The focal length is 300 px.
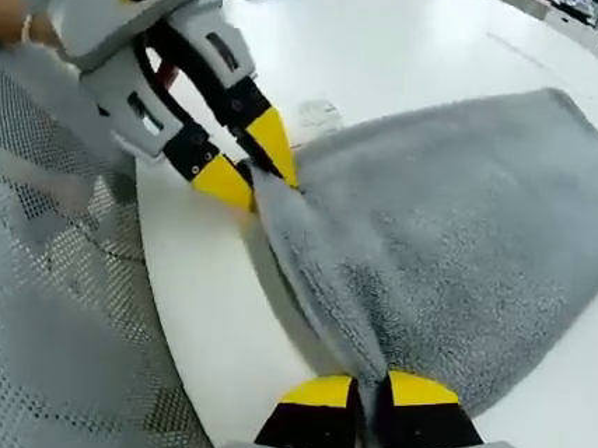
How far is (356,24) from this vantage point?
356 millimetres

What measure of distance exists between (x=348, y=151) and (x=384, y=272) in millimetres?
85

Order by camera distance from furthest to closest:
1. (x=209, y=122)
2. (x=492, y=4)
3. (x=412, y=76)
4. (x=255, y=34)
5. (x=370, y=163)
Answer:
(x=492, y=4), (x=255, y=34), (x=412, y=76), (x=209, y=122), (x=370, y=163)

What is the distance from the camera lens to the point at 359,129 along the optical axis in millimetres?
192

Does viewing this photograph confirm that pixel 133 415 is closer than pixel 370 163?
Yes

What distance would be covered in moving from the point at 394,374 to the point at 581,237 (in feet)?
0.518

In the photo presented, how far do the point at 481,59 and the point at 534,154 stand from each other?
8.48 inches

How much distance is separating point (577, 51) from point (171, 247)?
3.349 ft

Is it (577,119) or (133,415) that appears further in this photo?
(577,119)

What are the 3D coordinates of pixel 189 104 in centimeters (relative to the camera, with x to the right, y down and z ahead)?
(-10.9, -11.3, 25.5)

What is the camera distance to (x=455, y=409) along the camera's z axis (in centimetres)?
6.7

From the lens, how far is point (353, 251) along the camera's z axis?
0.471 ft

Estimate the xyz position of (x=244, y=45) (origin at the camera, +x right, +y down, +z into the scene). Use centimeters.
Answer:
(-3.6, -10.0, 14.4)

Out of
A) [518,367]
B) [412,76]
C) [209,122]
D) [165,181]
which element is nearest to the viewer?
[518,367]

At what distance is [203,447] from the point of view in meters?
0.104

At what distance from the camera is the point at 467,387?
0.099 metres

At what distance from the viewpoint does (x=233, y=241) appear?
0.539ft

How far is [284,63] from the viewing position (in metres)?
0.281

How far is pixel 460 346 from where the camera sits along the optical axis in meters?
0.110

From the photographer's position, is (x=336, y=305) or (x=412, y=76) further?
(x=412, y=76)

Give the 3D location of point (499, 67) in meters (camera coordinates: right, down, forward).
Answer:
(0.247, -0.215, 0.284)

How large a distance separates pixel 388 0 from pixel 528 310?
24.74 inches

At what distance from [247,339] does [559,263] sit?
177mm
